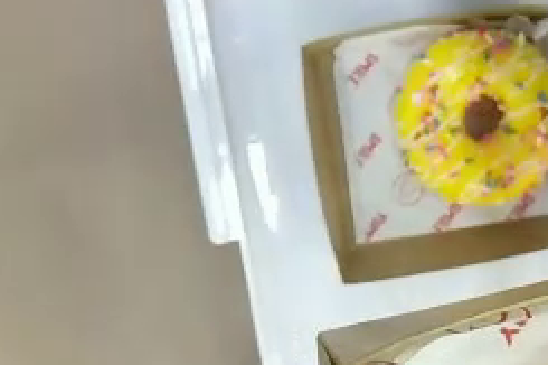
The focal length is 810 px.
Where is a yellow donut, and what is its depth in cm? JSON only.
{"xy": [477, 126], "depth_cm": 40.9}
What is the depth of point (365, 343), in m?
0.138
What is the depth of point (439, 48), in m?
0.404
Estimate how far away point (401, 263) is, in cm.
44.0
